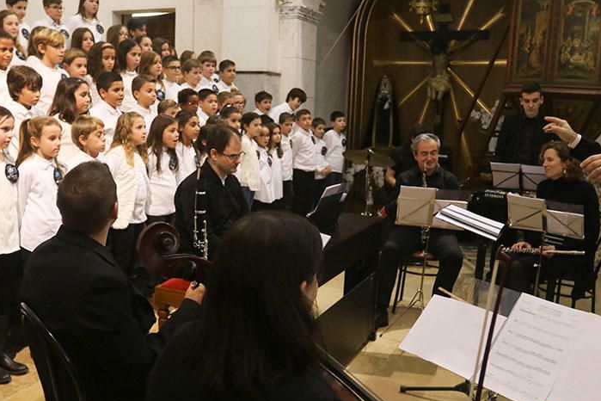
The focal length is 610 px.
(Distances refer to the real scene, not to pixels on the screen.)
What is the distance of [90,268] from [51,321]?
205mm

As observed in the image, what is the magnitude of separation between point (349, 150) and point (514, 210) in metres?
6.51

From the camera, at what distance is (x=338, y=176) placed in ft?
28.9

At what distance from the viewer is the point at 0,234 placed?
3.45 metres

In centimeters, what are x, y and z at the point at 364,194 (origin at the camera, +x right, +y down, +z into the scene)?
(108, -11, 1051)

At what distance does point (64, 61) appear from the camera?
226 inches

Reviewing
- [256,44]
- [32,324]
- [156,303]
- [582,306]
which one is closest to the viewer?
[32,324]

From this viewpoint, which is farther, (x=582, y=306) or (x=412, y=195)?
(x=582, y=306)

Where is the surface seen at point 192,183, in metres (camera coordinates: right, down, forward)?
(-0.62, -0.10, 3.50)

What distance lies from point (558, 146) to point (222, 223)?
273 cm

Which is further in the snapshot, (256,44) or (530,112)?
(256,44)

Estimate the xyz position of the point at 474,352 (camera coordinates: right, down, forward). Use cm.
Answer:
(64, 56, 227)

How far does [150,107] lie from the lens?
655 cm

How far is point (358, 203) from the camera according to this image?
1032cm

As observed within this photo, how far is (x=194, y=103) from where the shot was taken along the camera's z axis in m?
6.64

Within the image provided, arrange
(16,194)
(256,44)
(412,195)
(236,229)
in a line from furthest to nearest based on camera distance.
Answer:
(256,44) > (412,195) > (16,194) > (236,229)

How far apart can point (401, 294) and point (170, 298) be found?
9.56 ft

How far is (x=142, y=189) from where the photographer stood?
15.2 ft

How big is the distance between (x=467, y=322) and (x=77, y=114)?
3.43m

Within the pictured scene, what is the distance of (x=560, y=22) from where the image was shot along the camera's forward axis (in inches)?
239

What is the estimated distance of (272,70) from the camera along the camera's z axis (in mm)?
8915

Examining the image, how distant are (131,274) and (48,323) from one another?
3.14 metres

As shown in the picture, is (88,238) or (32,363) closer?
(88,238)
